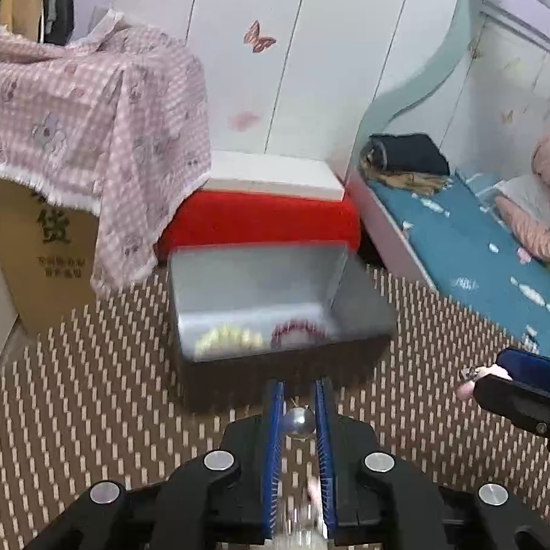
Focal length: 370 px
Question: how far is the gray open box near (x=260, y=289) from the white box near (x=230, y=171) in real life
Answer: Approx. 111.9 centimeters.

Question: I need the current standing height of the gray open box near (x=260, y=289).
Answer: Approx. 6.8 centimeters.

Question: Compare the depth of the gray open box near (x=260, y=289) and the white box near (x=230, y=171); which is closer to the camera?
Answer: The gray open box.

